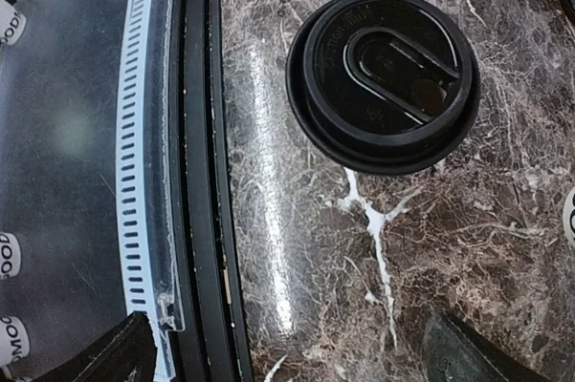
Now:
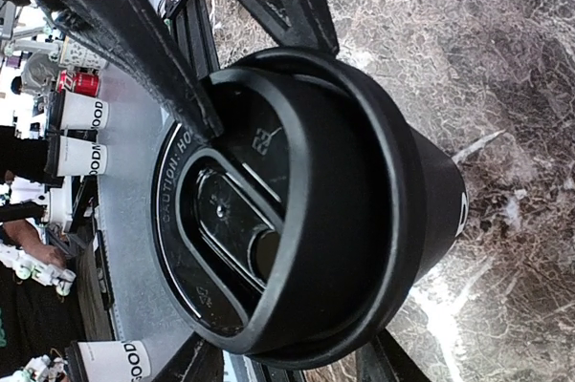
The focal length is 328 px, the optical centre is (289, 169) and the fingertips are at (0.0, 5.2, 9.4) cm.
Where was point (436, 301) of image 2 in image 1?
[378, 208]
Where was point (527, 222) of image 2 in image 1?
[448, 171]
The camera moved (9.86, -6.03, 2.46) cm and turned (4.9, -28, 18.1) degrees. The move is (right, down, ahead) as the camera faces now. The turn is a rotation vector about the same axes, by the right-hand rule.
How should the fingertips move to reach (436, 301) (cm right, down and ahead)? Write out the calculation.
Same point in image 1: (378, 208)
Lens distortion: too large to triangulate
Estimated depth ≈ 15.0 cm
Right of the camera ≈ 7.7 cm
Down from the camera ≈ 6.9 cm
Offset = (right, down, depth) - fingertips = (7.7, 6.9, 15.0) - (0.0, 5.2, 9.4) = (7.7, 1.7, 5.6) cm
If I closed now, would that point be between the fingertips? no
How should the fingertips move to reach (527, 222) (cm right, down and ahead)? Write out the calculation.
Same point in image 1: (448, 171)
Lens distortion: too large to triangulate
Estimated depth ≈ 12.2 cm
Right of the camera ≈ 10.9 cm
Down from the camera ≈ 2.5 cm
Offset = (right, down, depth) - fingertips = (10.9, 2.5, 12.2) - (0.0, 5.2, 9.4) = (10.9, -2.7, 2.8) cm
If I closed now, would that point be between the fingertips? no
